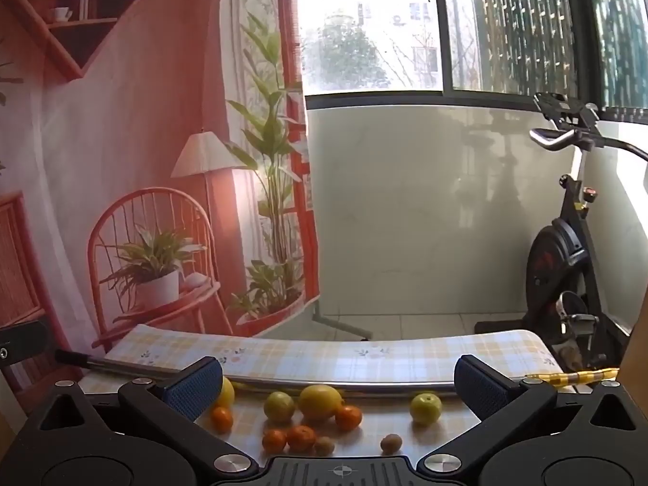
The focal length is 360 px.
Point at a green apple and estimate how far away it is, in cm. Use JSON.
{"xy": [427, 408], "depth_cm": 46.2}
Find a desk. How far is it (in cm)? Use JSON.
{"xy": [355, 362], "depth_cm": 63.6}
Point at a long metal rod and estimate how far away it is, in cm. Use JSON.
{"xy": [336, 388], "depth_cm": 53.5}
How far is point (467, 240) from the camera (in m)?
1.534
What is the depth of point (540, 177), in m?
1.385
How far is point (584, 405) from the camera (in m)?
0.067
